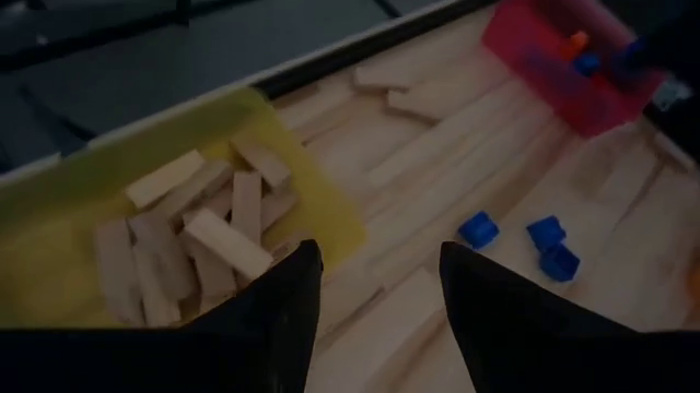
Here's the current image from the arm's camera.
Prompt: To push the tan wooden block seen at (120,288) away from the small blue brick seen at (477,230), which side of the tan wooden block seen at (120,288) does my hand go on, right or left, from the camera's view?
Response: Right.

Prompt: Scanning sideways across the image, starting from which edge, right or left, would the small blue brick seen at (477,230) turn up later?
Response: Left.

